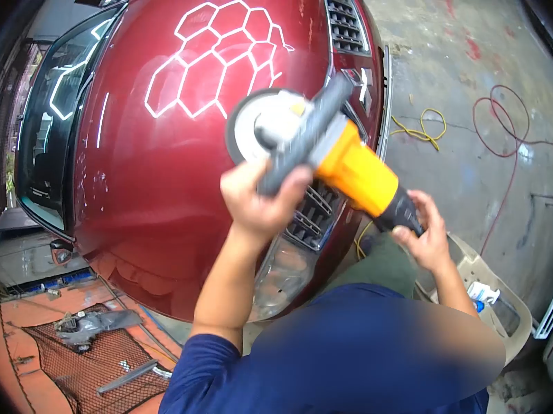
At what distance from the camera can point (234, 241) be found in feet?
0.94

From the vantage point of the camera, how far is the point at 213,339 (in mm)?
289

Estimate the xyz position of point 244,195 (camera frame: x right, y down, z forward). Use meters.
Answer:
(-0.034, -0.012, 0.222)

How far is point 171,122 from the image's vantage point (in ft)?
1.31

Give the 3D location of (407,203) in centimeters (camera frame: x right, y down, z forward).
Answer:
(20.7, -0.6, 29.1)

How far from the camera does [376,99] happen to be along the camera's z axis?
0.49 meters

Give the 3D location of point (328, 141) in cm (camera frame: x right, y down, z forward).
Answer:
(6.4, -8.2, 25.0)

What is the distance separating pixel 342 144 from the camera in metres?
0.26

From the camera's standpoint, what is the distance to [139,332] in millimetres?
1223

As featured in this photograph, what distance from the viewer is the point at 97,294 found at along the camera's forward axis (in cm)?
145.0

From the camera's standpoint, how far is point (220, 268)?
307 mm

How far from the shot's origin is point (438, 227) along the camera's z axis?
0.919ft
